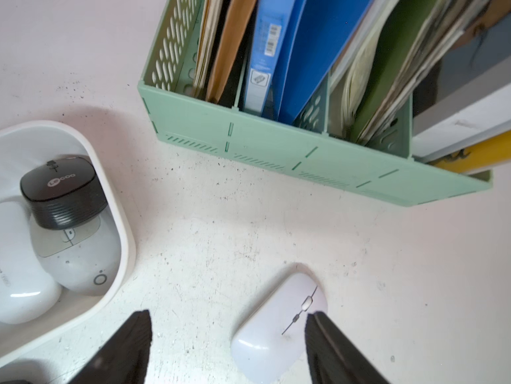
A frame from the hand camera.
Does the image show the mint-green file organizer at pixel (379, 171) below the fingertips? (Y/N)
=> N
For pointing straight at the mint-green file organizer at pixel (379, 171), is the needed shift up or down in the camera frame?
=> Up
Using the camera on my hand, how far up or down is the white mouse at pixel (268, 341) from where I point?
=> Down 12.6 cm
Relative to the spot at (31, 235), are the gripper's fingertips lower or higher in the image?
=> Lower
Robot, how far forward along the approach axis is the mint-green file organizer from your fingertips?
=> 14.8 cm
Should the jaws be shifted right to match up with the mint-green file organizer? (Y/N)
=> Y
